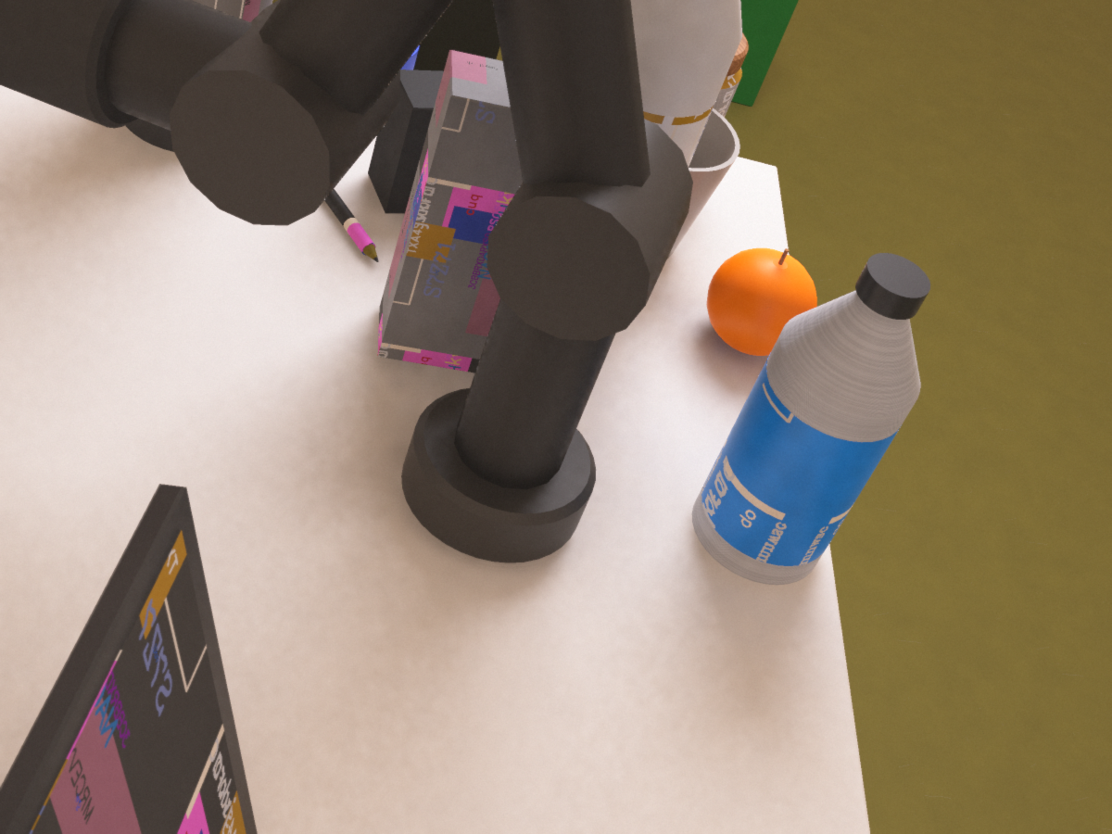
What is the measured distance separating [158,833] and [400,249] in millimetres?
407

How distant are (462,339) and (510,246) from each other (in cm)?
18.9

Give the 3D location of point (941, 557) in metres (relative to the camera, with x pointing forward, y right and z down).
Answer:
(2.181, 0.531, 0.193)

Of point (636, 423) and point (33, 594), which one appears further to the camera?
point (636, 423)

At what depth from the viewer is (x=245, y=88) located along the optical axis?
603 mm

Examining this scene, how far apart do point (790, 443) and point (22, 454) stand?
0.350m

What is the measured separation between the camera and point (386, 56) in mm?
608

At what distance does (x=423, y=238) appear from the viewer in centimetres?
77.5

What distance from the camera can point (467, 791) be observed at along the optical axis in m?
0.657

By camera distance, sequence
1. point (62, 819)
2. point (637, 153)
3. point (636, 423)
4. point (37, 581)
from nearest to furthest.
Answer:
point (62, 819), point (637, 153), point (37, 581), point (636, 423)

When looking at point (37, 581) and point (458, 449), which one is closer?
point (37, 581)

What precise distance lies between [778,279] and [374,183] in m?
0.242

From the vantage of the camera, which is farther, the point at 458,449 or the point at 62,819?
the point at 458,449

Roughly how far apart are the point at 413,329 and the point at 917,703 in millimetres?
1335

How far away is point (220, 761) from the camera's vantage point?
50.3 cm

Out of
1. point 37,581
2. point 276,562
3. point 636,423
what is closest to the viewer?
point 37,581

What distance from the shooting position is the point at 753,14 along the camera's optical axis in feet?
9.081

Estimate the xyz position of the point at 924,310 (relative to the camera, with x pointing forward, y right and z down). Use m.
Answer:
(2.593, 0.602, -0.173)

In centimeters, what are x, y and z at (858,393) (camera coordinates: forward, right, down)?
(70.8, 13.5, -1.1)

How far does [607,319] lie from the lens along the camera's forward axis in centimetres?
64.6

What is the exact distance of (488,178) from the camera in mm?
752

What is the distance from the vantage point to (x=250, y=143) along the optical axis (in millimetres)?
618

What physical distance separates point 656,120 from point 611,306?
7.14 inches
